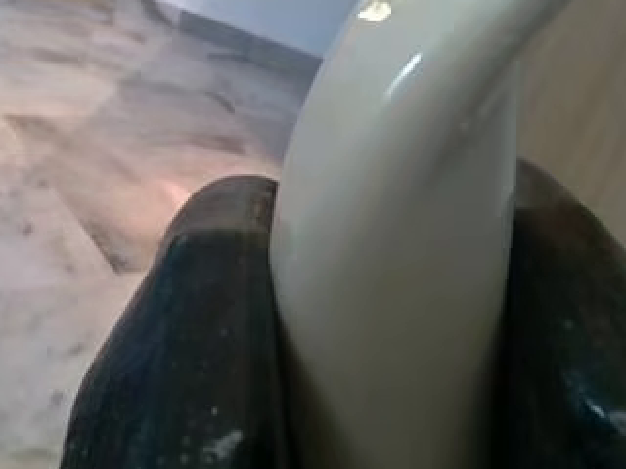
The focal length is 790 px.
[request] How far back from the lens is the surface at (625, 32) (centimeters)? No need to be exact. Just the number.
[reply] 78
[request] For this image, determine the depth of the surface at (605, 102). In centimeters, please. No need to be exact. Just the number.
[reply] 81
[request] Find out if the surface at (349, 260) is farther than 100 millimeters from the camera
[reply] No.
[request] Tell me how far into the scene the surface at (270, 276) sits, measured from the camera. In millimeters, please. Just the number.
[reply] 69
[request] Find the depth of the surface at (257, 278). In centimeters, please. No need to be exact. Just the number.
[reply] 7
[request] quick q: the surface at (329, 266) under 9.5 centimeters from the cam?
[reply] Yes.
